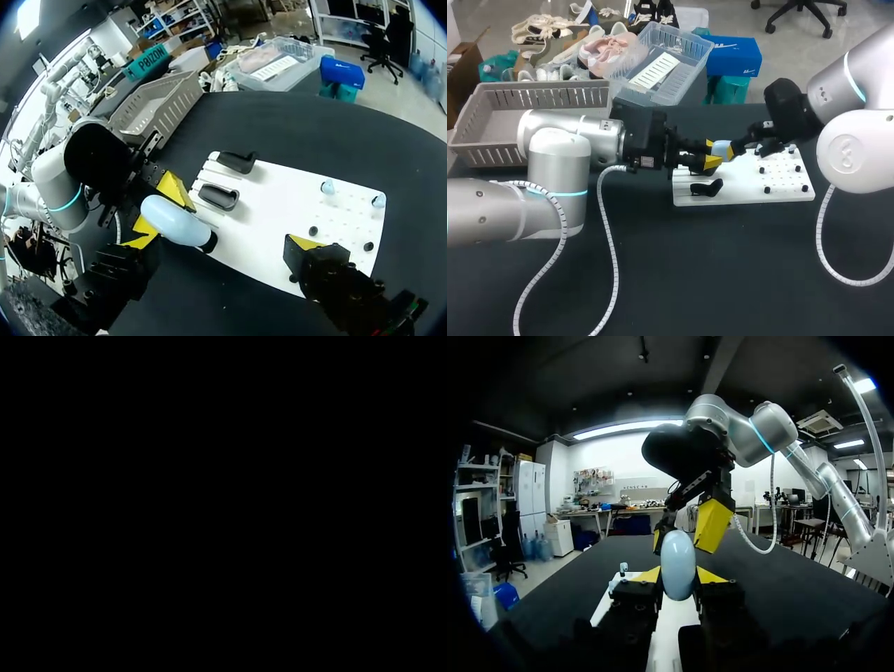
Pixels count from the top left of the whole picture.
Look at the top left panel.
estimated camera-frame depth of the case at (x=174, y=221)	10.0 centimetres
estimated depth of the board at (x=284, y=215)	20.0 centimetres
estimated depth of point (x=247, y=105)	35.4 centimetres
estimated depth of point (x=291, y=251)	8.8 centimetres
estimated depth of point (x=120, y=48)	295.7 centimetres
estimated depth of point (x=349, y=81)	78.4 centimetres
